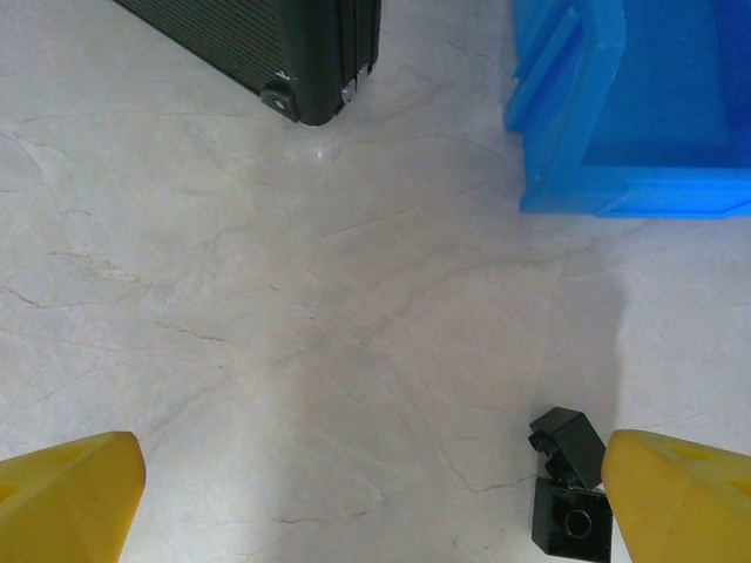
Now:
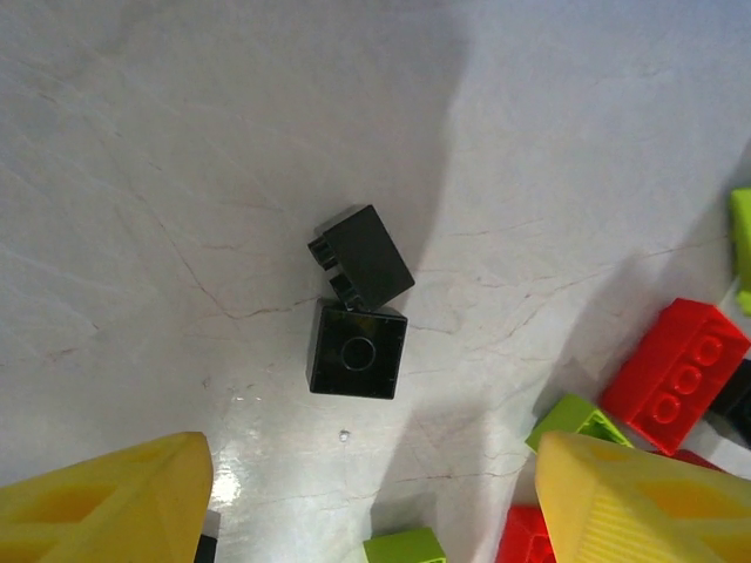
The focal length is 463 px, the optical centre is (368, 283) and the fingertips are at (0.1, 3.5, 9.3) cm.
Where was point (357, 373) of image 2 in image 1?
[579, 540]
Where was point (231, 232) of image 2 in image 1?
[472, 428]
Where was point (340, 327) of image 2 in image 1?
[564, 502]
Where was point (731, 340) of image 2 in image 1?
out of view
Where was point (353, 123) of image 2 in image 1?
[551, 350]
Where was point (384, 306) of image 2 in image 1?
[597, 486]
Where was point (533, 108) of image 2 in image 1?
[681, 331]
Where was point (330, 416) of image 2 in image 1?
out of view
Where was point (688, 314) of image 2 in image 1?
out of view
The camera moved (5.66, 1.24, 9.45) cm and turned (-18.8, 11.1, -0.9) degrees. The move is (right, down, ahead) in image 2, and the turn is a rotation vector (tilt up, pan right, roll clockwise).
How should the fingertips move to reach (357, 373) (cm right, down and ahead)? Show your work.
Same point in image 1: (579, 540)
Lens distortion: small
Without the rotation = (579, 540) rotated by (18.8, -11.1, 0.9) degrees = (459, 359)
Disparity in x = 459 - 357 = 102 px
Pixels from centre = 459 - 368 = 91 px
Depth = (focal length × move right - pixels from centre × move ahead) / disparity = (463 × 5.66 - 91 × 9.45) / 102 = (2620.58 - 859.95) / 102 = 1760.63 / 102 = 17.3 cm
Right of the camera = (x - centre x) × depth / focal length = (357 - 368) × 17.3 / 463 = -0.4 cm
Down from the camera = (y - centre y) × depth / focal length = (373 - 283) × 17.3 / 463 = 3.4 cm
From the fingertips = (right, down, depth) - fingertips = (-0.4, 3.4, 17.3) - (0.1, 3.5, 9.3) = (-0.5, -0.1, 8.0) cm
Would the fingertips close on that exact spot? no
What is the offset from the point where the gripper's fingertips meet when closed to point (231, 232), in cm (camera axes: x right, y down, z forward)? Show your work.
Same point in image 1: (472, 428)
Lens distortion: small
Without the rotation = (472, 428) rotated by (18.8, -11.1, 0.9) degrees = (376, 271)
Disparity in x = 376 - 231 = 145 px
Pixels from centre = 376 - 368 = 8 px
Depth = (focal length × move right - pixels from centre × move ahead) / disparity = (463 × 5.66 - 8 × 9.45) / 145 = (2620.58 - 75.6) / 145 = 2544.98 / 145 = 17.6 cm
Right of the camera = (x - centre x) × depth / focal length = (231 - 368) × 17.6 / 463 = -5.2 cm
Down from the camera = (y - centre y) × depth / focal length = (232 - 283) × 17.6 / 463 = -1.9 cm
From the fingertips = (right, down, depth) - fingertips = (-5.2, -1.9, 17.6) - (0.1, 3.5, 9.3) = (-5.3, -5.4, 8.3) cm
Would the fingertips close on that exact spot? no
